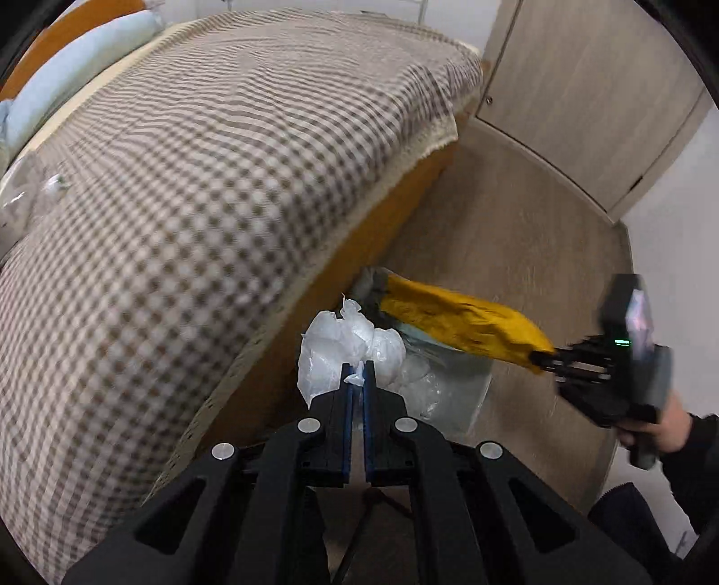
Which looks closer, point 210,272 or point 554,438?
point 210,272

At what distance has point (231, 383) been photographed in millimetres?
183

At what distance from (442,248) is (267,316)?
2.024 ft

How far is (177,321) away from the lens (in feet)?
0.428

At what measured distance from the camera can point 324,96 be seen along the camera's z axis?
0.692ft

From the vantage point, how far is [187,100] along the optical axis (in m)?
0.211

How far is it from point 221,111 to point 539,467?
915mm

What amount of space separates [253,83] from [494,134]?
3.888ft

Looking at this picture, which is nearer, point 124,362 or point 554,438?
point 124,362

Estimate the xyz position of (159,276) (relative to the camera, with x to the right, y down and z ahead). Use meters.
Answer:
(-0.112, -0.015, 0.128)

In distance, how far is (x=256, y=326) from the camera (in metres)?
0.178

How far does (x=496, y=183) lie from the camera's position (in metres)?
0.853

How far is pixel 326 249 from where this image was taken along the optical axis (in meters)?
0.214

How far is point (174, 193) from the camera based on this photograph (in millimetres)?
149

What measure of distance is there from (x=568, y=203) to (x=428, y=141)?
108.2 centimetres

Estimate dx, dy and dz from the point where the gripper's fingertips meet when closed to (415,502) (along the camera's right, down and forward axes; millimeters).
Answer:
(15, 14, -77)

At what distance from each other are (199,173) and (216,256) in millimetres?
74

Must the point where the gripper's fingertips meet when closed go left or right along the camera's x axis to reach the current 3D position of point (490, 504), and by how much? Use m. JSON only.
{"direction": "right", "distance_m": 0.032}

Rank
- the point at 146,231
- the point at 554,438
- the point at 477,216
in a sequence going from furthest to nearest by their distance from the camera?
1. the point at 477,216
2. the point at 554,438
3. the point at 146,231

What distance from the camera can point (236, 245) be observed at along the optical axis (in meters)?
0.152

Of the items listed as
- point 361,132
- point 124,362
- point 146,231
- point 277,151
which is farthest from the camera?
point 361,132

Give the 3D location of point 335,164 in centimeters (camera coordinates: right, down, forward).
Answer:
(-1.5, -10.2, 18.7)

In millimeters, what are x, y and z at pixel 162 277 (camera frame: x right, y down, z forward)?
(-110, -14, 129)

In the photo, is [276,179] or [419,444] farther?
[276,179]

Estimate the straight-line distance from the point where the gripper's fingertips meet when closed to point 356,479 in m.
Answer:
0.496

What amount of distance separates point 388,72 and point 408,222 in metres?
0.490

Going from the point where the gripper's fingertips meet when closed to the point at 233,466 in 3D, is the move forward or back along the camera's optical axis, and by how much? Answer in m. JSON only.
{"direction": "back", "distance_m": 0.073}
